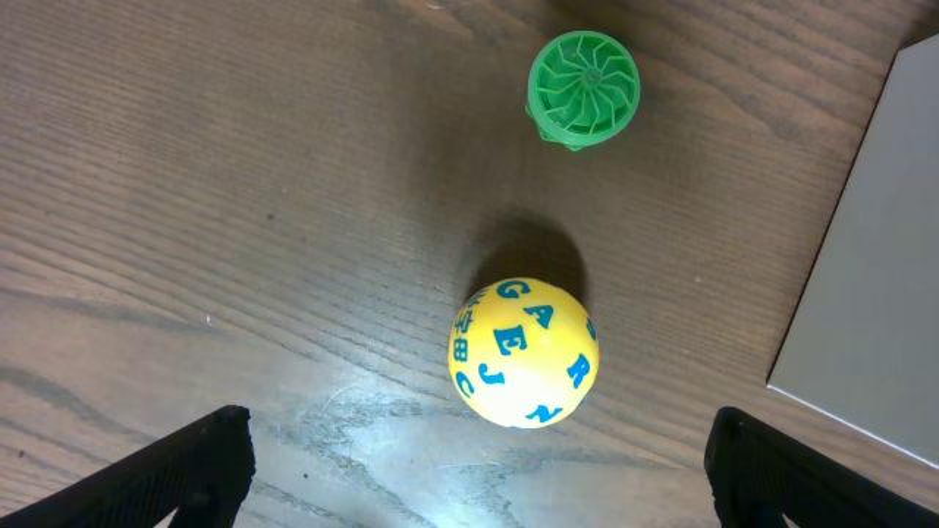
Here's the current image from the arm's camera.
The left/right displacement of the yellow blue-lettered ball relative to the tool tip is 2.0 centimetres to the right.
